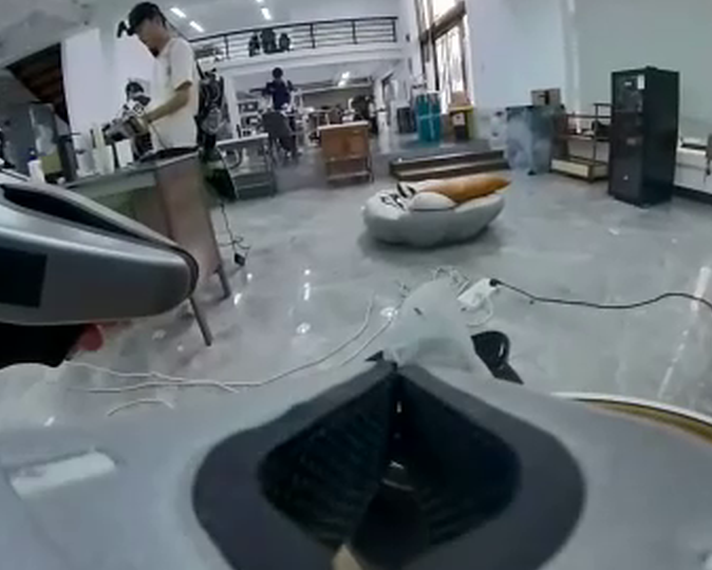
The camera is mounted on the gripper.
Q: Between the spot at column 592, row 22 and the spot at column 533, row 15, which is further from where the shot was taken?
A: spot at column 533, row 15
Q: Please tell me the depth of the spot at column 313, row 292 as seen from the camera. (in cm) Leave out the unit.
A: 162
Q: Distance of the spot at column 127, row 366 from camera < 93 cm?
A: No
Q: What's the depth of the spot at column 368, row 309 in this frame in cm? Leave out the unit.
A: 142
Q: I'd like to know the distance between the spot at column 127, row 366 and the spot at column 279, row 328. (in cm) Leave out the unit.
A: 66
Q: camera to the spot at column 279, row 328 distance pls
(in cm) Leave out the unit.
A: 139
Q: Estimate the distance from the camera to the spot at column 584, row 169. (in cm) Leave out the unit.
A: 259
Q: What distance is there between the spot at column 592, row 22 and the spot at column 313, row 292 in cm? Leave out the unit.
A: 383
